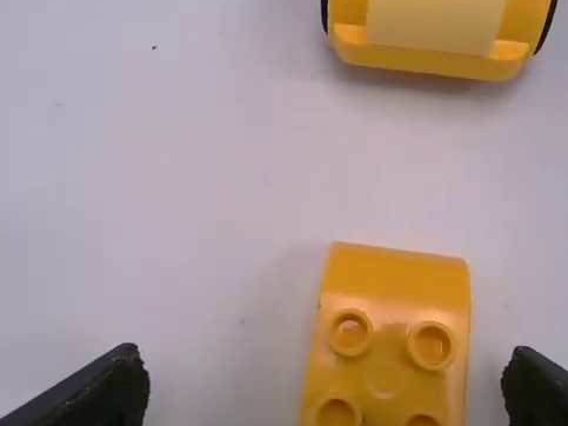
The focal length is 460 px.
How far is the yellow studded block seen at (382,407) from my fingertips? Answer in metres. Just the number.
0.014

